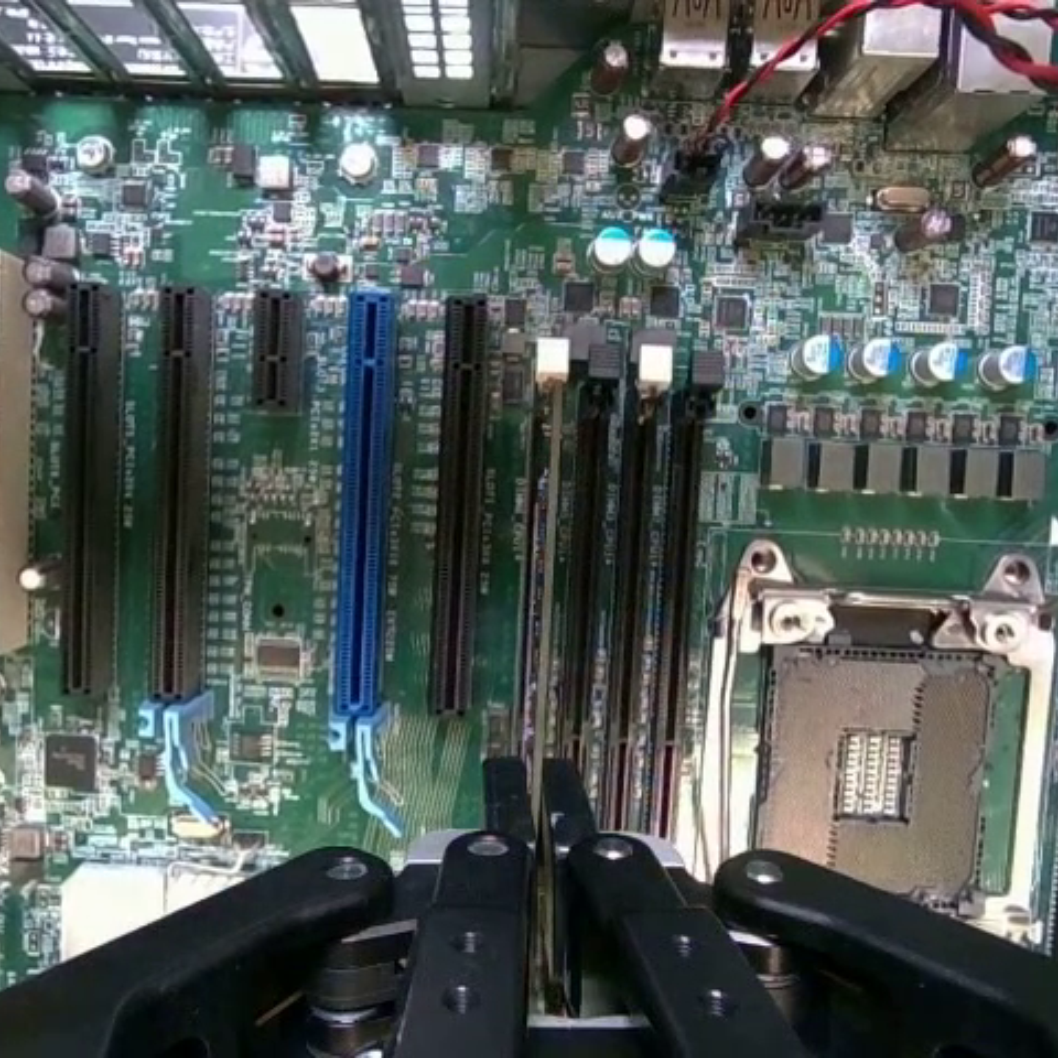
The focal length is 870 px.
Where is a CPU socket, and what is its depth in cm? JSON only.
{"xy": [889, 754], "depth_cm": 19.3}
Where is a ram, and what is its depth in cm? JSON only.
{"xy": [545, 571], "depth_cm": 18.8}
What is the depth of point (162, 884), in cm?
19.7
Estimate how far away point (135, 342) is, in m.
0.19
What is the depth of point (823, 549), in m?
0.19
